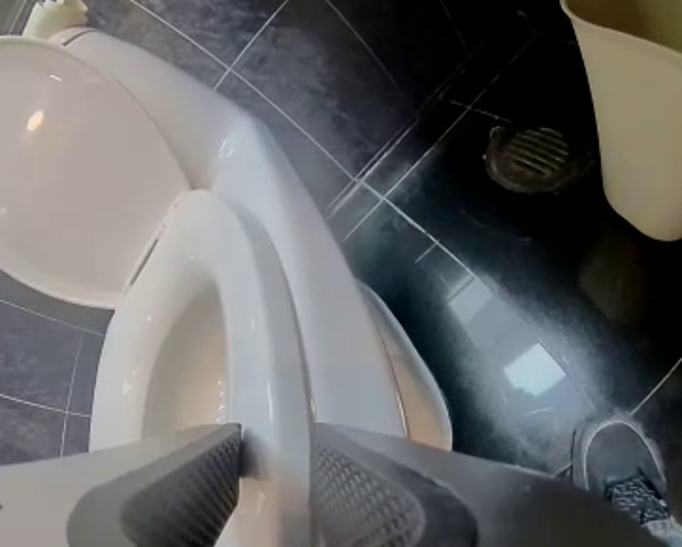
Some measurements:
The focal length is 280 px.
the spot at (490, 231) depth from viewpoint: 50.2 cm
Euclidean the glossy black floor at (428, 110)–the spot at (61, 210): 80.0 cm
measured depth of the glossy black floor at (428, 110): 68.1 cm
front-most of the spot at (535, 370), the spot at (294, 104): the spot at (535, 370)
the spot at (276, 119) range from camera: 55.4 cm
